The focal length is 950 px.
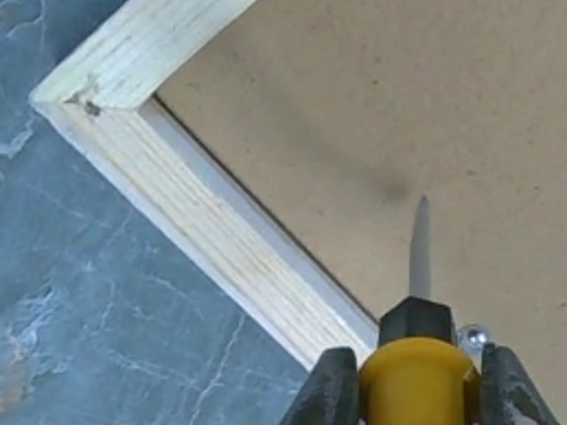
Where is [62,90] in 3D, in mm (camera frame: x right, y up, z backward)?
(-41, 23, -189)

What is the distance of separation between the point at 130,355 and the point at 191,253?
47mm

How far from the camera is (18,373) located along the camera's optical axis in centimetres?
24.2

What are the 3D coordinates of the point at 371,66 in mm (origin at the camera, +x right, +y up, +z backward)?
(18, 30, -194)

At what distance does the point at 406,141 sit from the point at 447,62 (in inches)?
0.75

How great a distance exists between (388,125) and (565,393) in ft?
0.260

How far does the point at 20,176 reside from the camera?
0.220 meters

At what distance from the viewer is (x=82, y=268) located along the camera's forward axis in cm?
22.8

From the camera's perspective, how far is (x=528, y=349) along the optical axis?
0.216 metres

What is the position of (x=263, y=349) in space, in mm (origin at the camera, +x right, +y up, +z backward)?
(-4, -33, -234)

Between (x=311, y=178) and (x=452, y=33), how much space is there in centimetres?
4.3

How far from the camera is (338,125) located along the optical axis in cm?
20.0

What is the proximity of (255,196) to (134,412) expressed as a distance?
73mm

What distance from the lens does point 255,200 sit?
207 mm

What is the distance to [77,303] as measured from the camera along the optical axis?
23.2cm

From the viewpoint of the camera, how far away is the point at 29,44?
206 mm

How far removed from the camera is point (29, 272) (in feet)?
0.754
